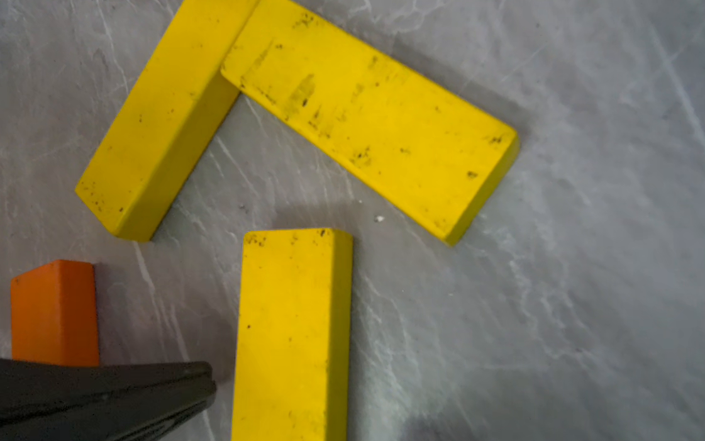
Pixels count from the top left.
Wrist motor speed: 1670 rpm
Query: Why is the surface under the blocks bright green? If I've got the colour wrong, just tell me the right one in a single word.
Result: Grey
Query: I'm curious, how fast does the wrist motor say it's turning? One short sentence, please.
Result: The wrist motor is turning at 1670 rpm.
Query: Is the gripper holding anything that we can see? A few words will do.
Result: Nothing that can be seen
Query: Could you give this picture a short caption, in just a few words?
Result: Scuffed blocks on a marbled surface
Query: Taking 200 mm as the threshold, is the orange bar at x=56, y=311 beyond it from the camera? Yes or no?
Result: no
